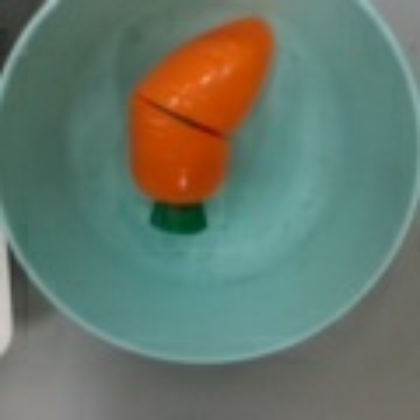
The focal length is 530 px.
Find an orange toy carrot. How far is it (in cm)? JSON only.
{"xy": [183, 113], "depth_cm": 16.6}
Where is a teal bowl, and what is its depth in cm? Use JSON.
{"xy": [320, 197], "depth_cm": 20.1}
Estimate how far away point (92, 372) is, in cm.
23.8
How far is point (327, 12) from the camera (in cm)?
16.6
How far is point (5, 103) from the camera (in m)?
0.150
